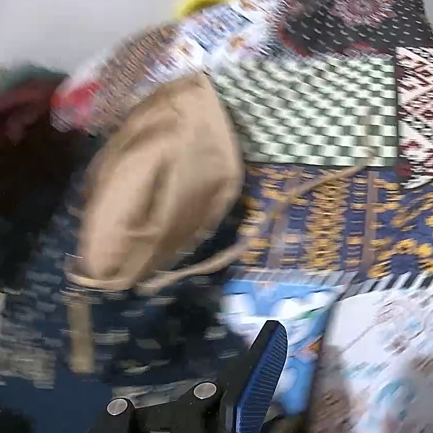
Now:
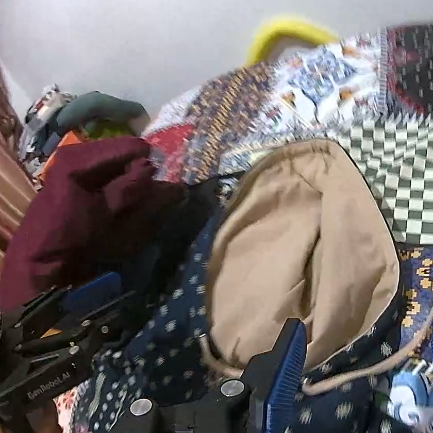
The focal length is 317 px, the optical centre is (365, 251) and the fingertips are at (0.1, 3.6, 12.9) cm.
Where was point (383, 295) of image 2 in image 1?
[219, 202]
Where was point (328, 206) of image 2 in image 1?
[188, 129]
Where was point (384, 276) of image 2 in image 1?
[225, 186]
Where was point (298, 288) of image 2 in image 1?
[151, 200]
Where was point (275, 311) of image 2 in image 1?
[129, 222]
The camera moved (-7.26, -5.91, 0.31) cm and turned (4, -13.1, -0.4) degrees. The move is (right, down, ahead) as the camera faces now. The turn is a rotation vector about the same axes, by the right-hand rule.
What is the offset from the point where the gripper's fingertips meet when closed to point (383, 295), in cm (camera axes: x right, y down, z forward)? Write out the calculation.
Match in image 1: (219, 202)
Lens distortion: too large to triangulate
Depth ~ 25.8 cm
Right of the camera = (x - centre x) * depth / focal length = (383 - 365) * 25.8 / 317 = 1.5 cm
Down from the camera = (y - centre y) * depth / focal length = (295 - 251) * 25.8 / 317 = 3.6 cm
Offset = (right, down, depth) - fingertips = (1.5, 3.6, 25.8) - (0.1, 3.6, 12.9) = (1.4, 0.0, 12.9) cm
Between the fingers? no
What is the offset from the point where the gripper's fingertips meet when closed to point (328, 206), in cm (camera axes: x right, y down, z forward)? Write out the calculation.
Match in image 1: (188, 129)
Lens distortion: too large to triangulate
Depth ~ 28.9 cm
Right of the camera = (x - centre x) * depth / focal length = (328 - 365) * 28.9 / 317 = -3.4 cm
Down from the camera = (y - centre y) * depth / focal length = (206 - 251) * 28.9 / 317 = -4.1 cm
Offset = (right, down, depth) - fingertips = (-3.4, -4.1, 28.9) - (0.1, 3.6, 12.9) = (-3.5, -7.7, 16.0) cm
Between the fingers? no
